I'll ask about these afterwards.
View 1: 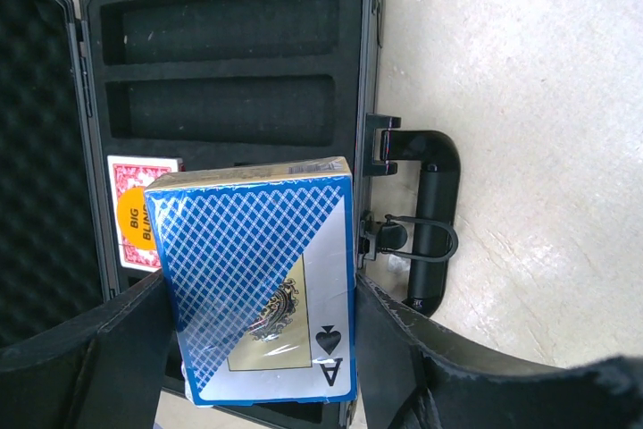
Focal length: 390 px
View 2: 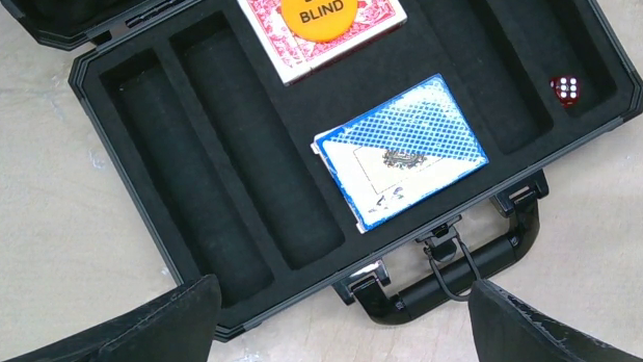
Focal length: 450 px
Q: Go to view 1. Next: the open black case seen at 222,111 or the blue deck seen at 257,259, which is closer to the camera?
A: The blue deck.
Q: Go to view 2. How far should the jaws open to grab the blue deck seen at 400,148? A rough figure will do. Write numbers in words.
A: Seven centimetres.
